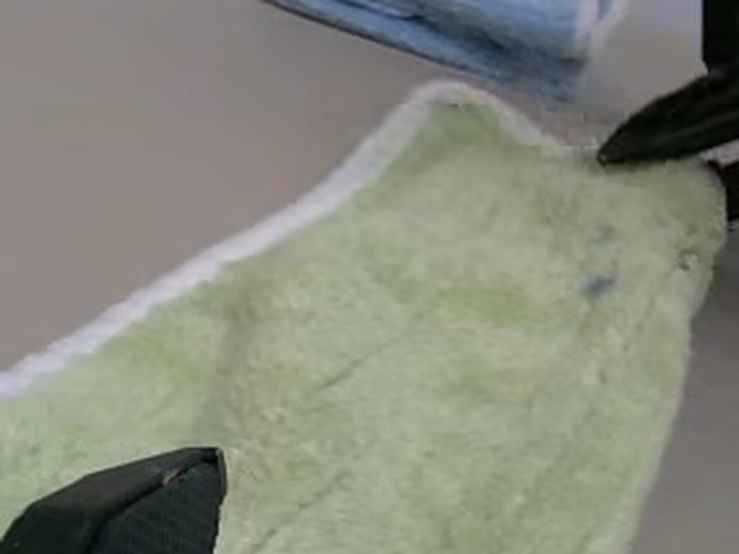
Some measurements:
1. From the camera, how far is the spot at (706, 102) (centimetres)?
Around 33.6cm
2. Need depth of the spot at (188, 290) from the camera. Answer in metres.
Around 0.239m
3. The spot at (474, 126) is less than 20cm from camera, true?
No
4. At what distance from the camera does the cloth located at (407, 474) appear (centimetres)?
Around 20.0cm
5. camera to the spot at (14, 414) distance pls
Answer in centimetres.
Around 18.8cm
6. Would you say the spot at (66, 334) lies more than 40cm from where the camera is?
No
